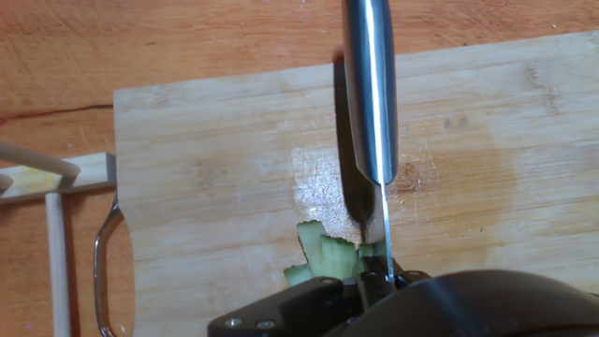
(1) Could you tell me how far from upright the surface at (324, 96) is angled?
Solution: 89°
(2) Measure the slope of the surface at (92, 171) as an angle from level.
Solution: 7°
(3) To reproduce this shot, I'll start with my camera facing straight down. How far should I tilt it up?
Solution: 11°
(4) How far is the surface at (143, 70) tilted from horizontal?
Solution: 0°
